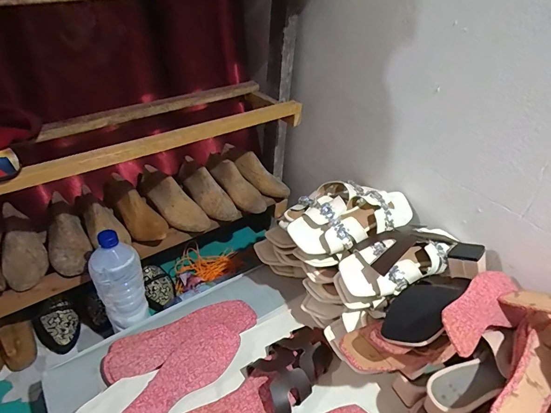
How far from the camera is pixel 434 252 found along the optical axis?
0.595 metres

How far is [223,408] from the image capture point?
53.6 cm

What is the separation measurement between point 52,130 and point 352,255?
0.611 m

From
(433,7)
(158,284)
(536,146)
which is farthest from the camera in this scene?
(158,284)

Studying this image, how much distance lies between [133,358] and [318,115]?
0.691 meters

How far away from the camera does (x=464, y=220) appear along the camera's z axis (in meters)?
0.632

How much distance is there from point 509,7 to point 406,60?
174mm

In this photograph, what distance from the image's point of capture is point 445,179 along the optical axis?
2.093 feet

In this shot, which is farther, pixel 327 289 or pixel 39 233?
pixel 39 233

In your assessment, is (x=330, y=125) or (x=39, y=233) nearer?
(x=39, y=233)

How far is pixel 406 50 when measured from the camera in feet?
2.089

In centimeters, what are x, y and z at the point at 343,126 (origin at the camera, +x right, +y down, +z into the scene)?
(17.8, -21.0, 91.3)

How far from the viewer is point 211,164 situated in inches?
39.48

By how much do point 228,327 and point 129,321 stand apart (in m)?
0.211

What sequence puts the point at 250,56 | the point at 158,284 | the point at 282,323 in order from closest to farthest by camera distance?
the point at 282,323 → the point at 158,284 → the point at 250,56

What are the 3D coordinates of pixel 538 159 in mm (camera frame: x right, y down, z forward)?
(390, -69, 514)

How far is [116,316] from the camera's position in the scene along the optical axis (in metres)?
0.675

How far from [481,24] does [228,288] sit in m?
0.653

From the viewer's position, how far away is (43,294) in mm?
647

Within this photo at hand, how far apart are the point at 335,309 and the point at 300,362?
0.111m

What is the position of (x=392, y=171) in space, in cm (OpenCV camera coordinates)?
(24.9, -7.5, 73.8)

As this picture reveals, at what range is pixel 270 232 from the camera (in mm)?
731
